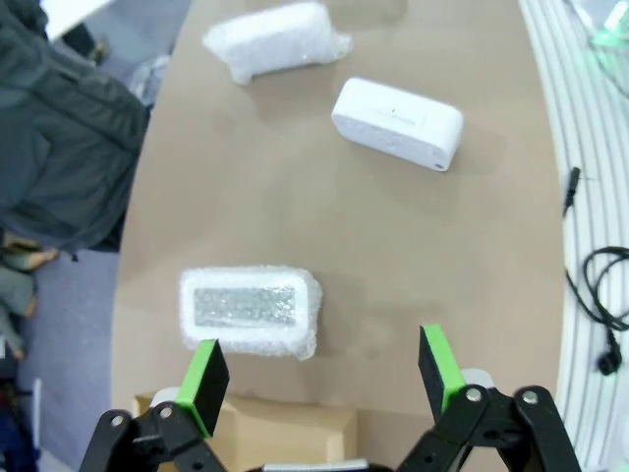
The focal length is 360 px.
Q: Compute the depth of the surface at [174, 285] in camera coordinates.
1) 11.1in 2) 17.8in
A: 2
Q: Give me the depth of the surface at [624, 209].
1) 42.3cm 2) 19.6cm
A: 1
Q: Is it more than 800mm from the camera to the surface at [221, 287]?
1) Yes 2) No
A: 2
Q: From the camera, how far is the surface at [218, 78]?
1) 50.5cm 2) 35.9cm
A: 1
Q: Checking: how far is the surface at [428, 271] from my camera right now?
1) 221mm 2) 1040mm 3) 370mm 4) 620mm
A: 3
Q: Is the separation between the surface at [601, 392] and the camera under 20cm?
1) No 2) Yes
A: 1
